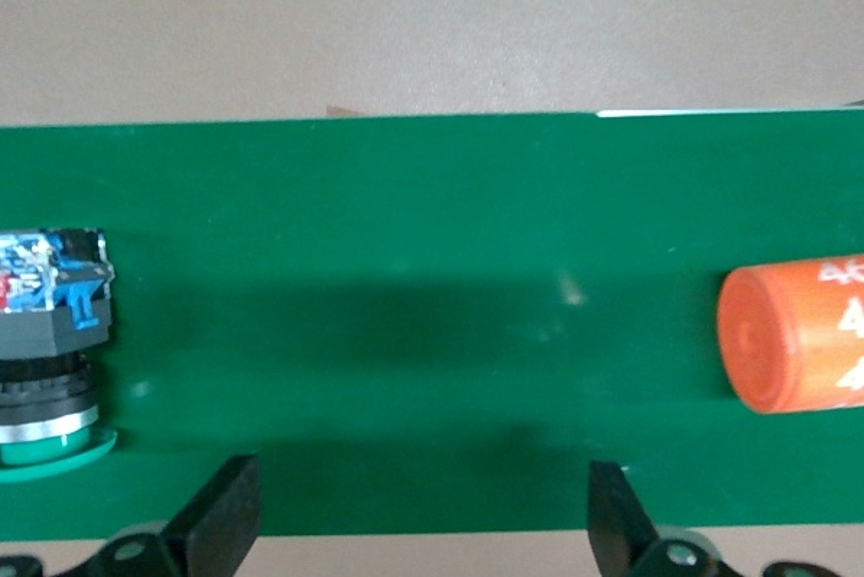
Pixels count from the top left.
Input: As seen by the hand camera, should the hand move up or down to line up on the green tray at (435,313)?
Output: up
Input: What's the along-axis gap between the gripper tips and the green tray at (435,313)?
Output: roughly 3.3 centimeters
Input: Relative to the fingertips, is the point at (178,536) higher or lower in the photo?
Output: lower
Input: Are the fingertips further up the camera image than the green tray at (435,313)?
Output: no
